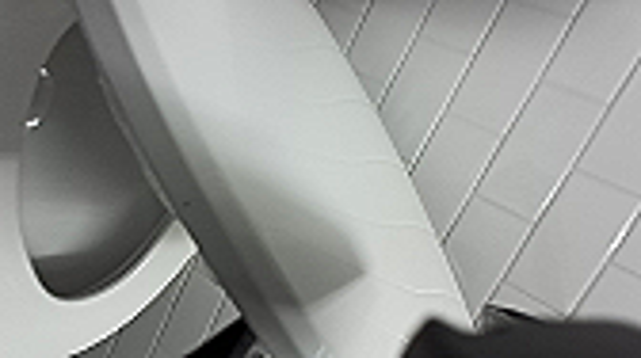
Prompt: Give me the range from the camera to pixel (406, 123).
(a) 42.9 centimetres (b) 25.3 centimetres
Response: (a)

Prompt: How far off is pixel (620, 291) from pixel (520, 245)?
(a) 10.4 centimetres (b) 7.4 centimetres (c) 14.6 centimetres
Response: (a)

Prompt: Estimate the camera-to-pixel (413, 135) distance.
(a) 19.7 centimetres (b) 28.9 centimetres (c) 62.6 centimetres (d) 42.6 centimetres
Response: (d)

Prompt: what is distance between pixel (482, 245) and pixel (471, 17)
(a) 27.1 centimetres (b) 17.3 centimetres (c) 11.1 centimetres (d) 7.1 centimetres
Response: (a)

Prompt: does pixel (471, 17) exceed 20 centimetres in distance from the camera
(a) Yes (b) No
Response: (a)

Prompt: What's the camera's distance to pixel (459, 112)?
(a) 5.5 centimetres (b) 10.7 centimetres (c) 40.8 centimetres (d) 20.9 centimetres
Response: (c)

